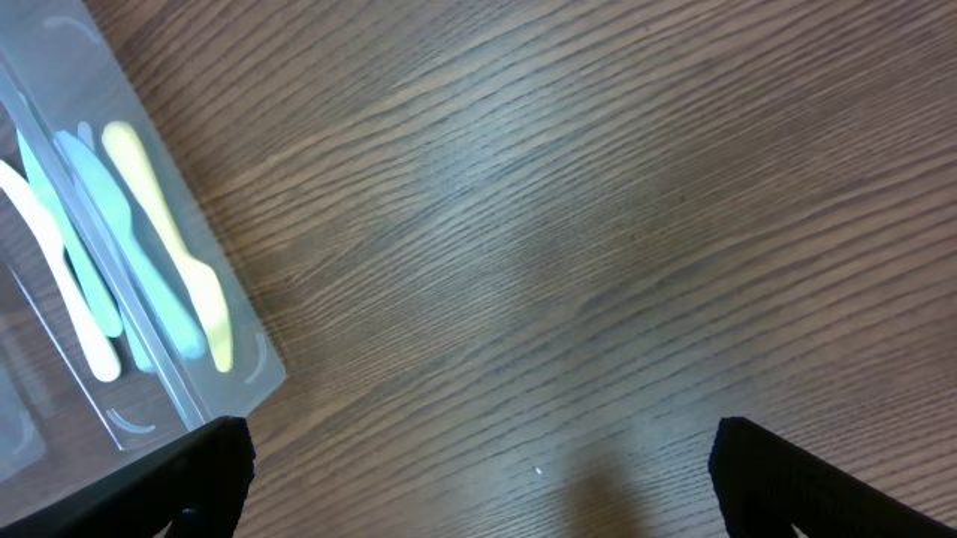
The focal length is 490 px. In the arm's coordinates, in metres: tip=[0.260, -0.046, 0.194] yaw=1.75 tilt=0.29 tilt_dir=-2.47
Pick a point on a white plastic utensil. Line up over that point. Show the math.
White plastic utensil: at (97, 350)
Going straight down, the gripper lands at: (522, 266)
Offset right in the image: about -0.300 m
Offset up in the image: about -0.071 m
Image right, in the arm's axes = (cos(yaw), sin(yaw)) = (cos(1.75), sin(1.75)) = (-0.178, 0.984)
Image up, in the arm's axes = (-sin(yaw), cos(yaw)) = (-0.984, -0.178)
Move = offset right * image right + offset up * image up = -0.300 * (-0.178, 0.984) + (-0.071) * (-0.984, -0.178) = (0.123, -0.283) m
New position = tip + move = (0.260, -0.046) + (0.123, -0.283) = (0.383, -0.329) m
Length of the move = sqrt(0.123^2 + (-0.283)^2) = 0.309 m
Lined up before the move (within 0.02 m)? 0.309 >= 0.02, so no
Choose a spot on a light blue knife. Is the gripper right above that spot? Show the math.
Light blue knife: at (184, 334)
Going straight down, the gripper lands at: (522, 266)
Offset right in the image: about -0.226 m
Offset up in the image: about -0.054 m
Image right, in the arm's axes = (cos(yaw), sin(yaw)) = (cos(1.75), sin(1.75)) = (-0.178, 0.984)
Image up, in the arm's axes = (-sin(yaw), cos(yaw)) = (-0.984, -0.178)
Move = offset right * image right + offset up * image up = -0.226 * (-0.178, 0.984) + (-0.054) * (-0.984, -0.178) = (0.093, -0.213) m
New position = tip + move = (0.260, -0.046) + (0.093, -0.213) = (0.353, -0.259) m
Length of the move = sqrt(0.093^2 + (-0.213)^2) = 0.232 m
Lined up (within 0.02 m)? 0.232 >= 0.02, so no
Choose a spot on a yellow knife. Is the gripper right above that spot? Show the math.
Yellow knife: at (121, 139)
Going straight down, the gripper lands at: (522, 266)
Offset right in the image: about -0.257 m
Offset up in the image: about 0.075 m
Image right, in the arm's axes = (cos(yaw), sin(yaw)) = (cos(1.75), sin(1.75)) = (-0.178, 0.984)
Image up, in the arm's axes = (-sin(yaw), cos(yaw)) = (-0.984, -0.178)
Move = offset right * image right + offset up * image up = -0.257 * (-0.178, 0.984) + 0.075 * (-0.984, -0.178) = (-0.028, -0.266) m
New position = tip + move = (0.260, -0.046) + (-0.028, -0.266) = (0.232, -0.312) m
Length of the move = sqrt((-0.028)^2 + (-0.266)^2) = 0.267 m
Lined up (within 0.02 m)? 0.267 >= 0.02, so no
